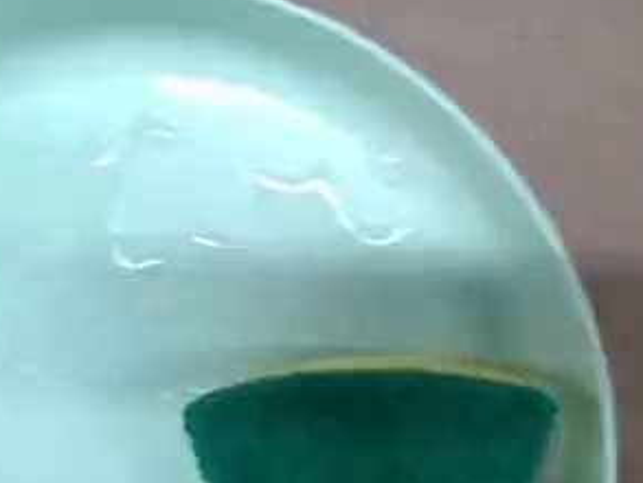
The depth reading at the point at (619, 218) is 16.5 centimetres.
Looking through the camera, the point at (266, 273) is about 17.3 centimetres away.
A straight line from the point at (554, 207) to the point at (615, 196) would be 1.2 centimetres long.
